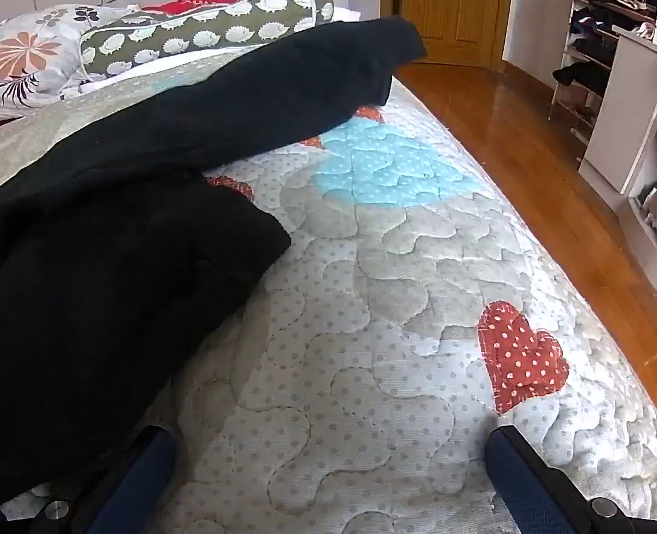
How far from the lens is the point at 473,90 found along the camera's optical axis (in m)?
1.982

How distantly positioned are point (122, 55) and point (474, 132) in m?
1.435

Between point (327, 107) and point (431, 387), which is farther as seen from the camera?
point (327, 107)

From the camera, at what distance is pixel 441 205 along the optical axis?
0.581 ft

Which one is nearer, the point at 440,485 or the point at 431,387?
the point at 440,485

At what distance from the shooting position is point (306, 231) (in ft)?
0.521

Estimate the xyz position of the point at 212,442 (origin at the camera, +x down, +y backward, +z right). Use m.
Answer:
(0.050, -0.096, -0.034)

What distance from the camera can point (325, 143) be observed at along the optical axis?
0.206 m

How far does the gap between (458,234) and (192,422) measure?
134 mm

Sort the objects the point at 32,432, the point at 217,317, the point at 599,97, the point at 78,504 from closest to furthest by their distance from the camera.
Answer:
the point at 78,504, the point at 32,432, the point at 217,317, the point at 599,97

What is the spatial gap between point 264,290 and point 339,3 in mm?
2094

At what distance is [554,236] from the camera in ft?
3.228

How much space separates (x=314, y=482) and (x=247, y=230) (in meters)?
0.093

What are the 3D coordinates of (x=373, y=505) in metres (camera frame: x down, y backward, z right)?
(0.062, -0.083, 0.012)

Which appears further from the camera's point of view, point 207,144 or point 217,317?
point 207,144

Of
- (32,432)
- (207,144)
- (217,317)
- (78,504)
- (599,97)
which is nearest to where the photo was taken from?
(78,504)

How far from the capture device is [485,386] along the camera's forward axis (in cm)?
10.9

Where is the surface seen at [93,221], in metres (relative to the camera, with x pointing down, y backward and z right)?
(-0.023, -0.138, -0.101)

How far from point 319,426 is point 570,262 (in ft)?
3.483

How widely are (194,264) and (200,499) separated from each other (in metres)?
0.077

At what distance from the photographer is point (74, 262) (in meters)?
0.119

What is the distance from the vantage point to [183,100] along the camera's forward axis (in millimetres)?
218

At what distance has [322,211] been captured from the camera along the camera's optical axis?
167 millimetres
